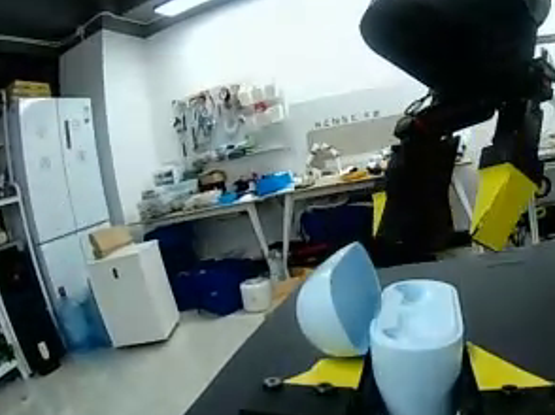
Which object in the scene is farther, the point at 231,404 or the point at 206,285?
the point at 206,285

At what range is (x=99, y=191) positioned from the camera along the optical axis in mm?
3325

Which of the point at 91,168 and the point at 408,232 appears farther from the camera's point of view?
the point at 91,168

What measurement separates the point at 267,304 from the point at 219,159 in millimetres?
1449

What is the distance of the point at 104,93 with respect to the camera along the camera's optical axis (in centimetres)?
332.9

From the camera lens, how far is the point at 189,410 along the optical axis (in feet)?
1.211

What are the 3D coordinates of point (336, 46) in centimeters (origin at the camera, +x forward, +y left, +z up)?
(301.0, -41.5, 129.2)

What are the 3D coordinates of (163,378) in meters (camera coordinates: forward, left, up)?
(2.050, 0.709, -0.921)

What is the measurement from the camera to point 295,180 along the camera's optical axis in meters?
3.091

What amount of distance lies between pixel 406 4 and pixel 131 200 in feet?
11.809

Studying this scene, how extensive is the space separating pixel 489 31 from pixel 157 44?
413.3 cm

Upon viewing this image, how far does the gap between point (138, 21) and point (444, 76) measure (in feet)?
13.572

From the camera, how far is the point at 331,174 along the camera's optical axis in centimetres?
299.9

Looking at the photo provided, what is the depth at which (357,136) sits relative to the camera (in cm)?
300.4

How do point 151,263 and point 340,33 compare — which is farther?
point 340,33

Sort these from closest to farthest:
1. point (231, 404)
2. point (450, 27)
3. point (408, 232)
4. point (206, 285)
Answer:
point (450, 27)
point (408, 232)
point (231, 404)
point (206, 285)

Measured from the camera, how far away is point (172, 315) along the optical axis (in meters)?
2.751

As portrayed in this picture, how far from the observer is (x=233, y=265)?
2968mm

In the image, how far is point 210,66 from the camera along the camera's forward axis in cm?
351.1

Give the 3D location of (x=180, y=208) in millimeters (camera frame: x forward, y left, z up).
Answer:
(3286, 827, -11)

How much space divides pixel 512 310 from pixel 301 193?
2384 mm

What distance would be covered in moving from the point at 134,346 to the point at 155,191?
1286 millimetres

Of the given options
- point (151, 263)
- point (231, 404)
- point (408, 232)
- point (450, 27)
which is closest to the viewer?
point (450, 27)
